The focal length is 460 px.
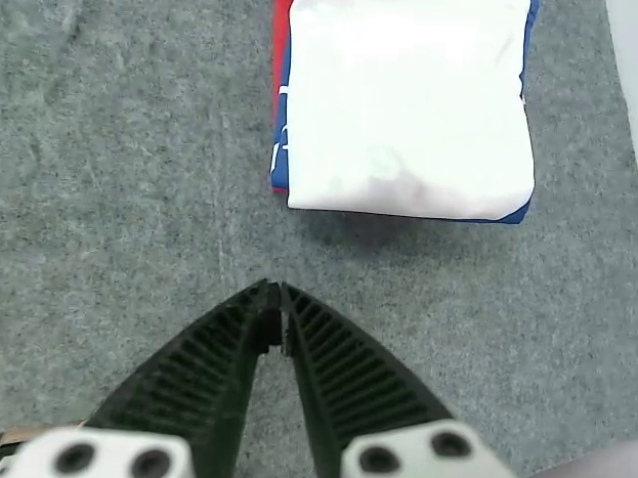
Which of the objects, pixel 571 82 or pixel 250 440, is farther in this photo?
pixel 571 82

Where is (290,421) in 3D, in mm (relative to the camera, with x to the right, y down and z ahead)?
(-17, 109, 281)

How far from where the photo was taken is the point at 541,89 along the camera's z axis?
0.419 meters

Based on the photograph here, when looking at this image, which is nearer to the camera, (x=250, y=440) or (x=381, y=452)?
(x=381, y=452)

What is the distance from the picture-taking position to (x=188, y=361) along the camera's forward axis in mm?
100

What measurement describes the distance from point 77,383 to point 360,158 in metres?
0.192

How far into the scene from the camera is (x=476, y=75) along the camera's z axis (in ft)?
0.942

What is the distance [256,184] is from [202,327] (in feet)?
0.627

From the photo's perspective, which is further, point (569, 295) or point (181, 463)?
point (569, 295)

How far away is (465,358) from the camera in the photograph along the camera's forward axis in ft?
1.117

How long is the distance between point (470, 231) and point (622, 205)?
185mm

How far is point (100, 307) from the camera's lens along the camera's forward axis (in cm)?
24.8

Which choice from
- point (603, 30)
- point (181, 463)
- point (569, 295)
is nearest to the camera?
point (181, 463)

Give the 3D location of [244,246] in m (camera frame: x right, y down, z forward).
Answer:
(-0.046, 0.004, 0.285)

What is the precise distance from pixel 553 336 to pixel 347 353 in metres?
0.331

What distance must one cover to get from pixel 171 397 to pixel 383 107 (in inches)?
8.72

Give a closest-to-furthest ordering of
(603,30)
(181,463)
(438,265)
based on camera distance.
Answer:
(181,463) → (438,265) → (603,30)

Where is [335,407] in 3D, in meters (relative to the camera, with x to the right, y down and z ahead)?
(0.003, 0.033, 0.090)

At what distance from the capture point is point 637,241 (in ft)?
1.448

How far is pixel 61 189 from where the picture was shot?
24.9cm

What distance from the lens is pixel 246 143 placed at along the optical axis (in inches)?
11.60

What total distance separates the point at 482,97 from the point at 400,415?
0.245 metres

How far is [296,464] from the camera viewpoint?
0.917 feet
